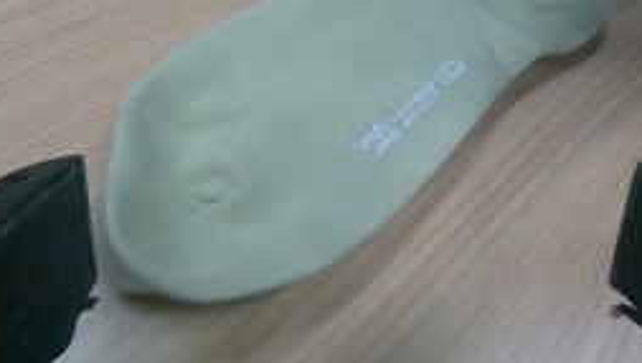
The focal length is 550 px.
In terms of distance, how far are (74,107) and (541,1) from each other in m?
0.161

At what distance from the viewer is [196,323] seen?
13.2 cm

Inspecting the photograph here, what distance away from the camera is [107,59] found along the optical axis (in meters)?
0.168

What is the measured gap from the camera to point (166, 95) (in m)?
0.154

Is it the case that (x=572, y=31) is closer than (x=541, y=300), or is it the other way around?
(x=541, y=300)

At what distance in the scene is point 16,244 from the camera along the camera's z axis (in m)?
0.068

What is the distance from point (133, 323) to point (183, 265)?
18mm

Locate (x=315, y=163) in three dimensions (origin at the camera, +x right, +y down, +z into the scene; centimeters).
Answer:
(-0.2, -0.5, 15.8)

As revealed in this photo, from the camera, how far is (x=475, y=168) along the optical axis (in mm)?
166

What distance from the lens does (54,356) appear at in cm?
7.7

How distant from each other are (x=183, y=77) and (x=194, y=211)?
4.1 centimetres

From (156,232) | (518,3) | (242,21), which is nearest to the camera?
(156,232)

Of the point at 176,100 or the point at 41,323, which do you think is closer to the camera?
the point at 41,323

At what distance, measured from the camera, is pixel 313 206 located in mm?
151

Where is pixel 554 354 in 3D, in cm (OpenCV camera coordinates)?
(5.8, 4.3, 14.1)

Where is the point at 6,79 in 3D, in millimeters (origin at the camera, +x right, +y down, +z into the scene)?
(-94, -30, 160)

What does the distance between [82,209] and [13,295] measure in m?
0.019

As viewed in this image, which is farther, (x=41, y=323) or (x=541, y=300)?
(x=541, y=300)

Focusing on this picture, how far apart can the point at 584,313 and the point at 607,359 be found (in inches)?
0.47

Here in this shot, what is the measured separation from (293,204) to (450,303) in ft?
0.159

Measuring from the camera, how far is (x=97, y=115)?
158 millimetres

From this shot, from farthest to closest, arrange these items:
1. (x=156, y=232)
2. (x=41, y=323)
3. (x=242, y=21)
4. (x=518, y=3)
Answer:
(x=518, y=3), (x=242, y=21), (x=156, y=232), (x=41, y=323)

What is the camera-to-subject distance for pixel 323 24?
181 mm
